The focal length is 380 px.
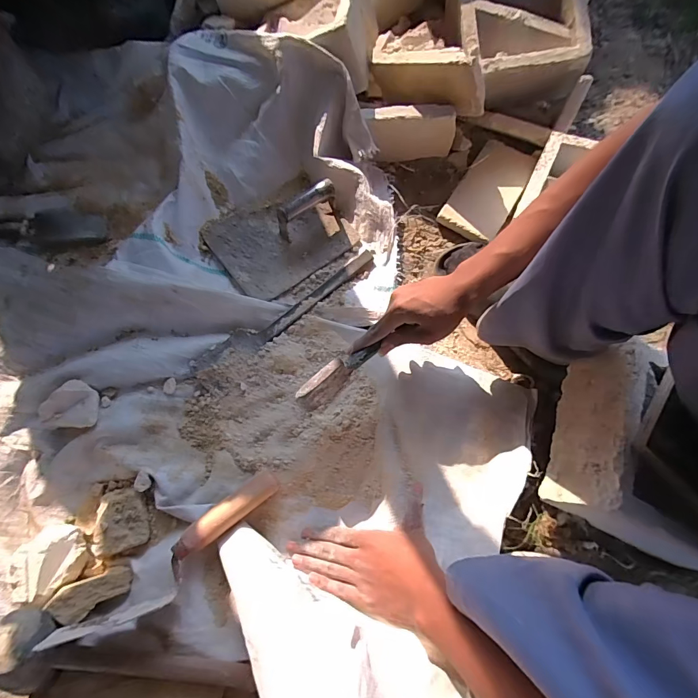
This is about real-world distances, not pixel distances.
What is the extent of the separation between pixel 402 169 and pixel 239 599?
2.264 ft

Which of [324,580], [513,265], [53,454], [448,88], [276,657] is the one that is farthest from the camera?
[448,88]

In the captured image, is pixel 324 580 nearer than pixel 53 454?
Yes

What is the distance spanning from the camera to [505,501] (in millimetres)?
455

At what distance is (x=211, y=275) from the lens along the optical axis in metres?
0.597

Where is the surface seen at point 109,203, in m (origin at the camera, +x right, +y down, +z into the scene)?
(-0.396, -0.241, 0.628)

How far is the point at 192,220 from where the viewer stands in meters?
0.605

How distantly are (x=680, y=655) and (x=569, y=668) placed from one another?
0.058m

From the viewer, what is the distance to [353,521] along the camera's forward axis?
0.499 metres

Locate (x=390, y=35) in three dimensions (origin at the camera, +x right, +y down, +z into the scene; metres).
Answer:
(0.069, -0.527, 0.642)

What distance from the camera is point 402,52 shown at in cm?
60.2

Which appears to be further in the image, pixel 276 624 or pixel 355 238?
pixel 355 238

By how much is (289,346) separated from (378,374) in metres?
0.138

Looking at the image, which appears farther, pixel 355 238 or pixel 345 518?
pixel 355 238

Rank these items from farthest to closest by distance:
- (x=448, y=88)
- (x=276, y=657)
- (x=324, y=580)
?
1. (x=448, y=88)
2. (x=324, y=580)
3. (x=276, y=657)

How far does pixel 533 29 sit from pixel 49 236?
843 millimetres

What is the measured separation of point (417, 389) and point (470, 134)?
0.512 metres

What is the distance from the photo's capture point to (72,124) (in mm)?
683

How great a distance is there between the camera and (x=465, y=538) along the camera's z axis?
454mm

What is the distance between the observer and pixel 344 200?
640mm

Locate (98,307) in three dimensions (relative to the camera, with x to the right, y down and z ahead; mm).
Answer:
(-352, -59, 536)

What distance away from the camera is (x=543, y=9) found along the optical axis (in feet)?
2.069

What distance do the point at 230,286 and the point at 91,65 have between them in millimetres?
496
